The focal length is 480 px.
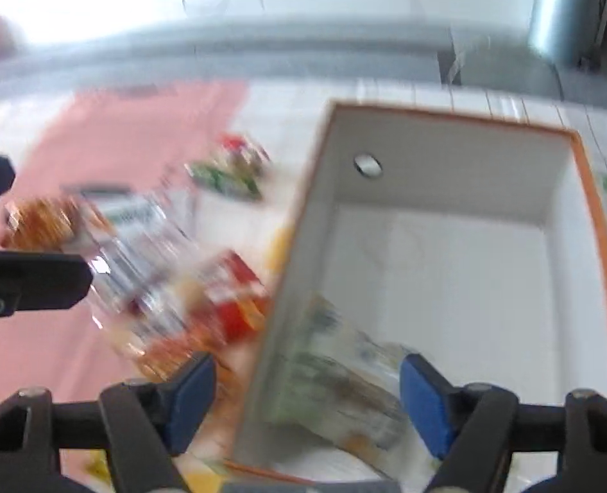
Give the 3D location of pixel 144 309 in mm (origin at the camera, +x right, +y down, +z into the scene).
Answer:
(-137, 54, 397)

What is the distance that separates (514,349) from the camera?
1.162 ft

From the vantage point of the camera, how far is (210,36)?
1641 millimetres

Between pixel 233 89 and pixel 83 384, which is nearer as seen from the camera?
pixel 83 384

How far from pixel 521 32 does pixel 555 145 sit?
148.0 centimetres

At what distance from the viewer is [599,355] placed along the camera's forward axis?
0.853 ft

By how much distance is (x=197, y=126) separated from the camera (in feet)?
1.89

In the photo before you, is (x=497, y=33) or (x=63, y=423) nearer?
(x=63, y=423)

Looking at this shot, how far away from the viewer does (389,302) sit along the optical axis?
394 millimetres

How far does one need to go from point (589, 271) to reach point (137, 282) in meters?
0.37

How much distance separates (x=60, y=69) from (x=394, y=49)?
1.28 meters

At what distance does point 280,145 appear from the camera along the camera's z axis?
535 mm

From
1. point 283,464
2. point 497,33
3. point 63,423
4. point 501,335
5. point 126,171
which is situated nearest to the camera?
point 63,423

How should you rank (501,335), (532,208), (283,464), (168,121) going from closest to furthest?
(283,464) → (501,335) → (532,208) → (168,121)

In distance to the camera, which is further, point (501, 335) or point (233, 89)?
point (233, 89)

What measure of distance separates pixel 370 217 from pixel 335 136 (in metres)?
0.09

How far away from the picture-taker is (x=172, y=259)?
44.2 centimetres

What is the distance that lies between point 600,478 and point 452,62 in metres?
1.54

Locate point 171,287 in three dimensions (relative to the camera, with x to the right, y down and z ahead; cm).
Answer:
(-10.8, 3.3, 38.4)

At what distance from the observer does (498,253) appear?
0.41 meters

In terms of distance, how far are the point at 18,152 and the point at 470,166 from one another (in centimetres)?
59.2

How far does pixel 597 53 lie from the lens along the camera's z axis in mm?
1364

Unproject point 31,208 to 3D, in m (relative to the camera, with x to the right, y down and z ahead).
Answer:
(-0.281, -0.040, 0.440)
